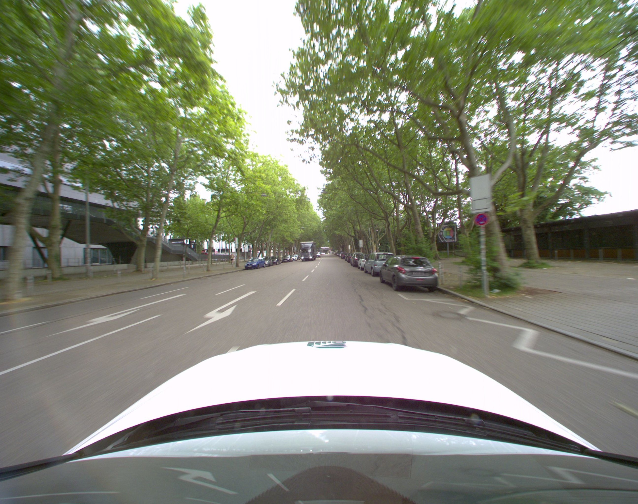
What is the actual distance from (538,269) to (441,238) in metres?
21.7

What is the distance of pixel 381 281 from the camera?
40.3 feet

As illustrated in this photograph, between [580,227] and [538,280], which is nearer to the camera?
[538,280]

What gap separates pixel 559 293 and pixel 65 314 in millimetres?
14836

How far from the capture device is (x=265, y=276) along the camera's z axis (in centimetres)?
1670

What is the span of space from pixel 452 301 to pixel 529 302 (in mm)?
1914

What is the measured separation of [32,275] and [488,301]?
107 feet

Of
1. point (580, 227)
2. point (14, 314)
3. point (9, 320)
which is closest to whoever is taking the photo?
point (9, 320)

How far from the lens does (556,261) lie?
1787cm

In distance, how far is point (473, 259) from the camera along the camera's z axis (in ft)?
28.9

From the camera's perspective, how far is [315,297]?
26.5 ft

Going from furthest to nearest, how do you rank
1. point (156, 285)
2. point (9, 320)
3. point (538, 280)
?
point (156, 285) → point (538, 280) → point (9, 320)

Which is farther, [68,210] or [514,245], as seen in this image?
[514,245]

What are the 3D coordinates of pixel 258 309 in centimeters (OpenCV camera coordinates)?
(-173, 156, 640)

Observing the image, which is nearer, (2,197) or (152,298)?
(152,298)

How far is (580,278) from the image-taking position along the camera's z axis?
992 centimetres

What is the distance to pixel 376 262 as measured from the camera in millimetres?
15396

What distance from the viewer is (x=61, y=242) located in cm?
1711

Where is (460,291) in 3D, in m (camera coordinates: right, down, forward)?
(5.06, 1.50, 8.84)

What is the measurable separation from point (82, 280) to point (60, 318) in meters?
15.1

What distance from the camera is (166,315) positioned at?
20.1ft

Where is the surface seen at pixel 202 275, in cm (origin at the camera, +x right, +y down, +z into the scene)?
(-1030, 210, 2026)

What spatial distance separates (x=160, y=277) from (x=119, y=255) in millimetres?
21202
